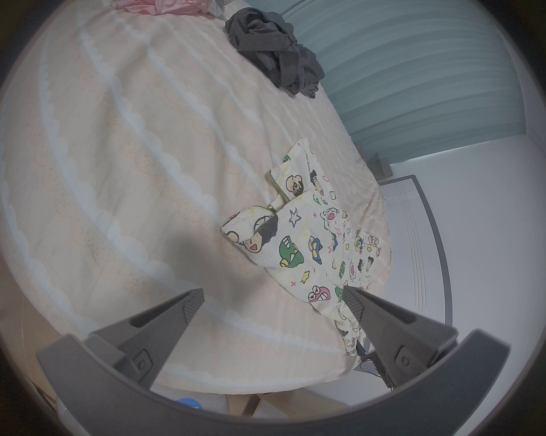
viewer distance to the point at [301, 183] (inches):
10.3
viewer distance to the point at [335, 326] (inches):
11.4
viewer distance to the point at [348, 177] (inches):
23.5
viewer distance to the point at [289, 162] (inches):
9.1
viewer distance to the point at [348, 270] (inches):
15.6
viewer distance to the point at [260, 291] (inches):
6.7
